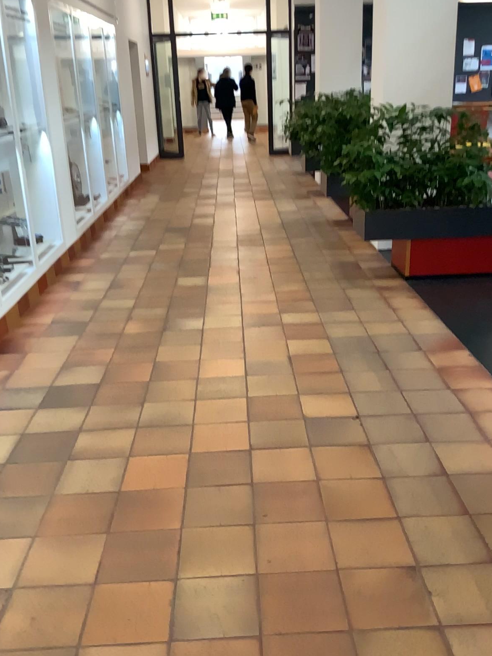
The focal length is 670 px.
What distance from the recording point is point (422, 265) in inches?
193

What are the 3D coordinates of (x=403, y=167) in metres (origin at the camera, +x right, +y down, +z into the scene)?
(1.17, -1.19, 4.92)

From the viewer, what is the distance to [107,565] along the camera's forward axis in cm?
219

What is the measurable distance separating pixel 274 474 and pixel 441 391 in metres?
1.08

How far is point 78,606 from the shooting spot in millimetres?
2025

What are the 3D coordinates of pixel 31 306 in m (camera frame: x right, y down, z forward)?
(-1.51, -0.15, 4.71)

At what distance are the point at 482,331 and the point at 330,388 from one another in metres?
1.21

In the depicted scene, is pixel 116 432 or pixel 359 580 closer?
pixel 359 580

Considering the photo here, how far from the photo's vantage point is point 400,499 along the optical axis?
8.08ft

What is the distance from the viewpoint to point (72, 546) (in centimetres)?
228

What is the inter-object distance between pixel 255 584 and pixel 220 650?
27cm

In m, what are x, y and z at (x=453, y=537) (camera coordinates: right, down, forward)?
(0.70, 0.70, 2.25)

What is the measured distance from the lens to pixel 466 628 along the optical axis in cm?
188

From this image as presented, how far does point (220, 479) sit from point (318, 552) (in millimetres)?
558

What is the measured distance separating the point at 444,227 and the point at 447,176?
1.19 feet

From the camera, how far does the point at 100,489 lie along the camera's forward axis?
2593 mm

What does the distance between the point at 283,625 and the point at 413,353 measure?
211 centimetres

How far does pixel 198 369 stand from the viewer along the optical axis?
3619mm

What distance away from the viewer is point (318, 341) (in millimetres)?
3948
